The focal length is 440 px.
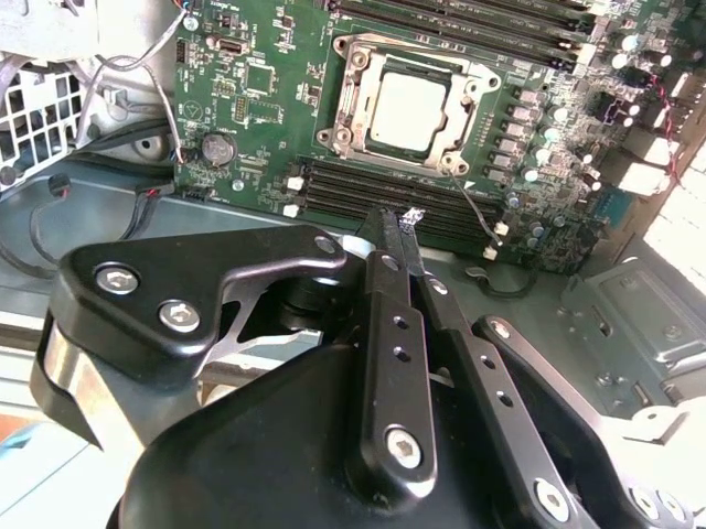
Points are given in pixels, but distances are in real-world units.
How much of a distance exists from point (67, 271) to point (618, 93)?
0.990 feet

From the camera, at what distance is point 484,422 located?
0.077m

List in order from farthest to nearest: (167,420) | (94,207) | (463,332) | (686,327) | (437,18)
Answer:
(94,207), (437,18), (686,327), (463,332), (167,420)

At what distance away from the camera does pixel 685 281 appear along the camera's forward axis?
0.238m

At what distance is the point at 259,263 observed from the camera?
9.7 centimetres

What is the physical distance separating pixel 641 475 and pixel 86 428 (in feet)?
0.353

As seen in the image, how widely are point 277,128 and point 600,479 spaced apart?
255 mm

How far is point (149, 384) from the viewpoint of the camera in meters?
0.072

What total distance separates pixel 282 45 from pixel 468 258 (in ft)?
0.633

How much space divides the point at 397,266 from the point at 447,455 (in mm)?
61

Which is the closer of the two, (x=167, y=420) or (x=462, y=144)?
(x=167, y=420)

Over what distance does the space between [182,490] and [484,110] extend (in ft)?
0.895

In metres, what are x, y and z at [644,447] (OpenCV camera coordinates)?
(0.141, 0.090, 0.208)

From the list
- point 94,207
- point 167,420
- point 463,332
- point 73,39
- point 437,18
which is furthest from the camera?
point 94,207

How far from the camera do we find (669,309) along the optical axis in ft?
0.751

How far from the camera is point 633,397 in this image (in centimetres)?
21.5

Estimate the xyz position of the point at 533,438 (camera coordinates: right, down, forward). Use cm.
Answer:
(3.2, 3.1, 7.6)

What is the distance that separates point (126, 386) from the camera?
0.231 ft

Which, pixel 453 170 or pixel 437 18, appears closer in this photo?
pixel 437 18

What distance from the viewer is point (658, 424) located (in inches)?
8.01

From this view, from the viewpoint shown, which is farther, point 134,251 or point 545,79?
point 545,79

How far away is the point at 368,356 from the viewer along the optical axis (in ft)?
0.265

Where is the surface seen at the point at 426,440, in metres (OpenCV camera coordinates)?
(0.011, 0.027, 0.067)
